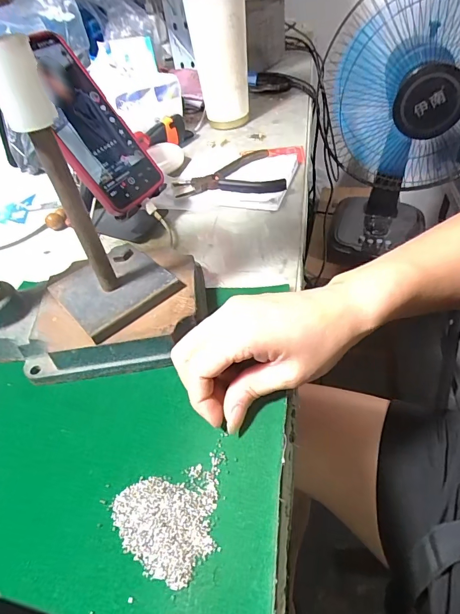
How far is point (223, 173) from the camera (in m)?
0.45
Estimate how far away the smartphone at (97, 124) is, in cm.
36.2
